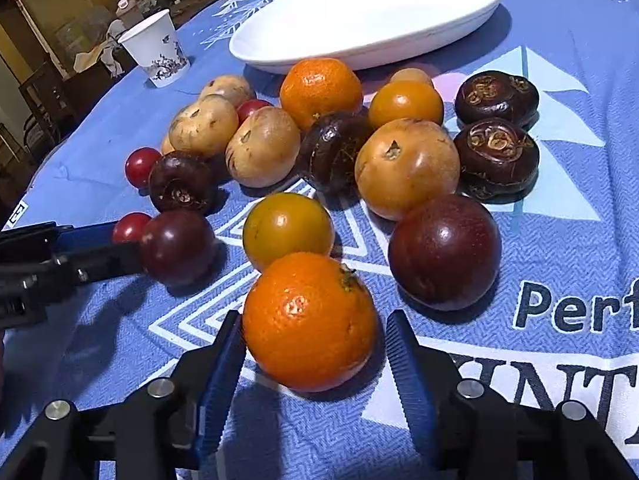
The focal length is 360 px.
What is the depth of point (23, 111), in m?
2.763
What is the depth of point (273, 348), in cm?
10.0
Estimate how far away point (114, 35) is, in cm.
116.9
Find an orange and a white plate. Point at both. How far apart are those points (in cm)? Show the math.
Orange: at (310, 319), depth: about 9.9 cm
White plate: at (385, 12), depth: about 30.4 cm
Offset in the image plane: about 24.3 cm
Depth offset = 30.4 - 9.9 = 20.5 cm
Total distance = sqrt(offset in the image plane^2 + depth offset^2) = sqrt(24.3^2 + 20.5^2) = 31.8 cm
